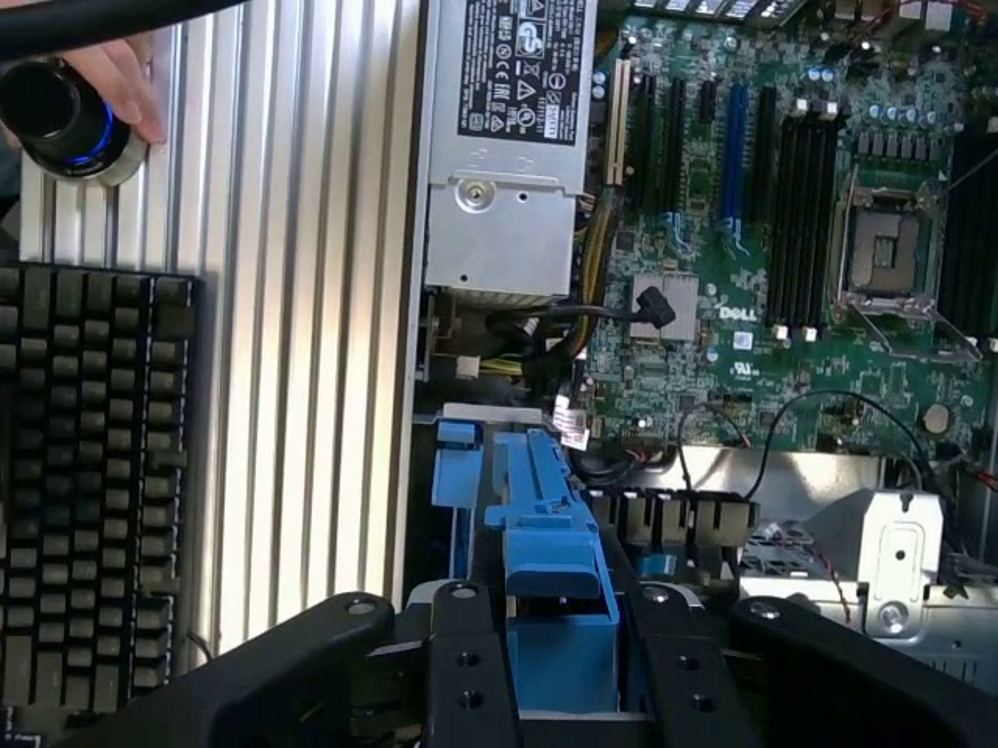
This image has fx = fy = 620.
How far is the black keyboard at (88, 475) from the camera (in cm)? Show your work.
Physical size: about 29.3 cm
Opposite edges: (77, 712), (98, 271)
Apparent size = sqrt((98 - 77)^2 + (712 - 271)^2) = 441 px
Distance from the camera = focal length * physical size / apparent size = 620 * 29.3 / 441 = 41.2 cm
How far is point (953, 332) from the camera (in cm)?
40.9
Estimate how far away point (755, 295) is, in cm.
42.5
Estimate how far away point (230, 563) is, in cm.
43.8
